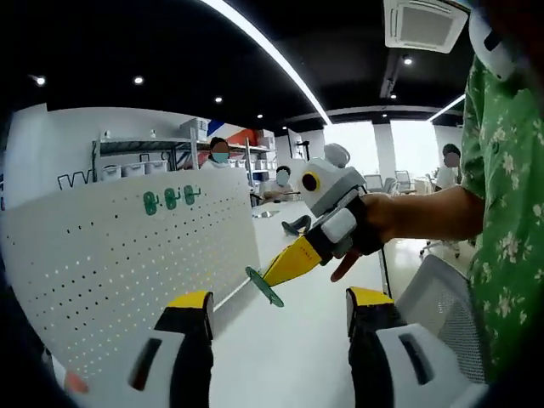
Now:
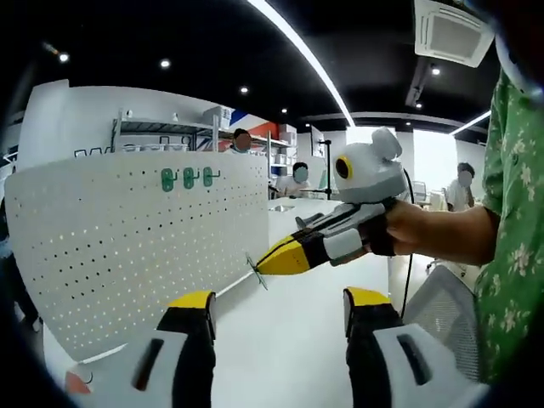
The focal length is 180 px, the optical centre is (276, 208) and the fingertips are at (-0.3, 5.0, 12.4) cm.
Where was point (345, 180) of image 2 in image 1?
[313, 192]
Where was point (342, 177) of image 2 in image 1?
[310, 190]
